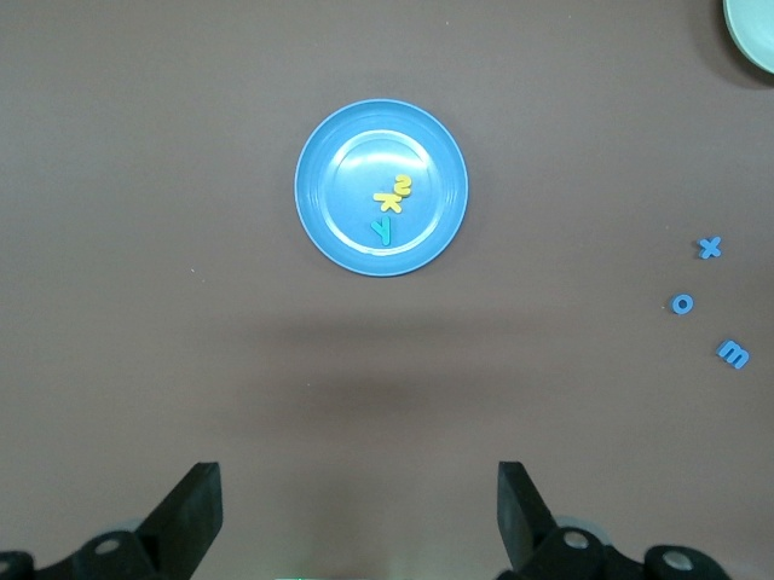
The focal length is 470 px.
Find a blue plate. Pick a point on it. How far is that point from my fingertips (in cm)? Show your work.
Where the fingertips would meet: pixel (361, 472), depth ~ 16.4 cm
Blue plate: pixel (380, 172), depth ~ 54.6 cm
Forward = object depth - fingertip depth = 54.6 - 16.4 = 38.2 cm
Right of the fingertips ~ -0.2 cm
Down from the fingertips ~ -20.6 cm
Straight-line distance = sqrt(forward**2 + right**2 + down**2) = sqrt(38.2**2 + (-0.2)**2 + (-20.6)**2) = 43.4 cm
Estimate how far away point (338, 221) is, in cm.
55.5
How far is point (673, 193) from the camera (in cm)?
55.8
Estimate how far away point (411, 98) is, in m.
0.540
